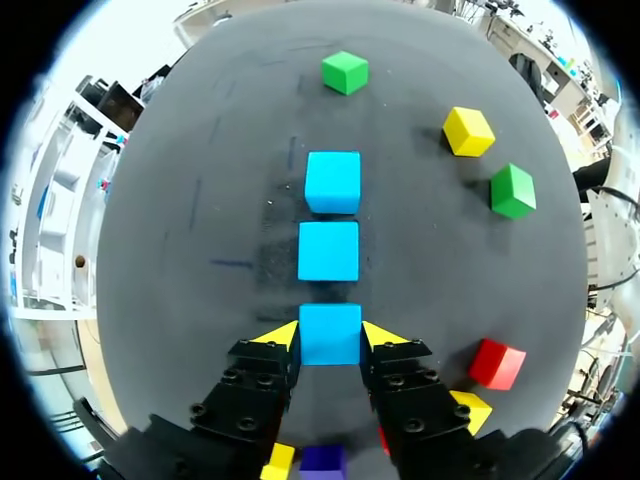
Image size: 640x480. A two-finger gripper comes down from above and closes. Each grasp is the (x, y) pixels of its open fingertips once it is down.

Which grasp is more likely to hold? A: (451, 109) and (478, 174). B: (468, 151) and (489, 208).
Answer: A

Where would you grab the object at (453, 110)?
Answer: [[447, 112], [482, 168]]

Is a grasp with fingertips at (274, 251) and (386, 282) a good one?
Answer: Yes

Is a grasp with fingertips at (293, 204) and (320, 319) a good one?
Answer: No

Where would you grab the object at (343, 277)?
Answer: [[288, 256], [374, 255]]

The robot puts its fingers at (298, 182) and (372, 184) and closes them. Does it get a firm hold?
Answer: Yes

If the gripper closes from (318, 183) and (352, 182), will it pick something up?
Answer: No

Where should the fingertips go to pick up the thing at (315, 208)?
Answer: [[296, 189], [374, 190]]

